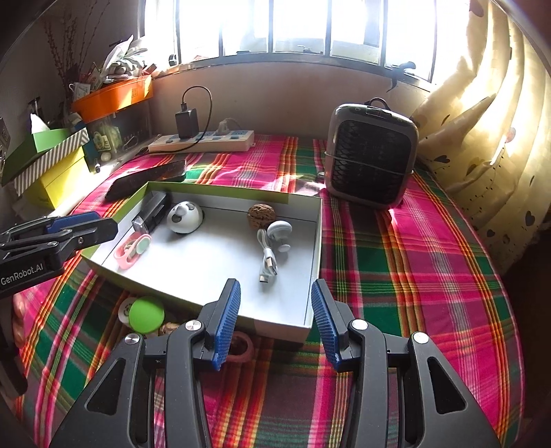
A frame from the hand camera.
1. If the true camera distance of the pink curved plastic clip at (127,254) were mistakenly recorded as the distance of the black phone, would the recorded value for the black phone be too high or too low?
too low
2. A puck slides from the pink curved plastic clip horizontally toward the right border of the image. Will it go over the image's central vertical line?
yes
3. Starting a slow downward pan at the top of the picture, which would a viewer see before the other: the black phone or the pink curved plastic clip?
the black phone
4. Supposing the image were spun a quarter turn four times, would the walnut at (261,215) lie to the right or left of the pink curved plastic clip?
right
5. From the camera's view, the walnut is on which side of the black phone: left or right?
right
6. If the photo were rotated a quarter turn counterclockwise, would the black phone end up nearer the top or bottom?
bottom
